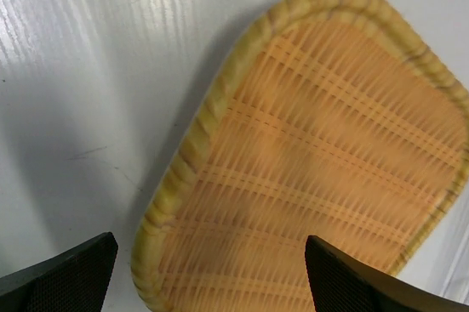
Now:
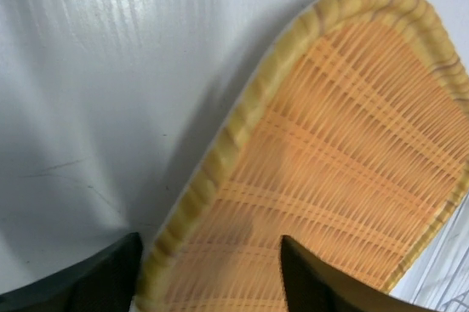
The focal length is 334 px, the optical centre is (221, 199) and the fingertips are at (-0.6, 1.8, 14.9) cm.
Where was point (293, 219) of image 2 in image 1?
[282, 204]
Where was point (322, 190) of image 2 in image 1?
[308, 176]
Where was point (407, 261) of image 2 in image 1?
[408, 250]
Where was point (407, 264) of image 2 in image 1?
[408, 254]
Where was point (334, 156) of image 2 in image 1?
[316, 145]
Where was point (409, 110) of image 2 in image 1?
[389, 100]
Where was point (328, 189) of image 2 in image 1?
[316, 176]
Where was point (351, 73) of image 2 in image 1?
[319, 67]
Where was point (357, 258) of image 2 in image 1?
[355, 245]
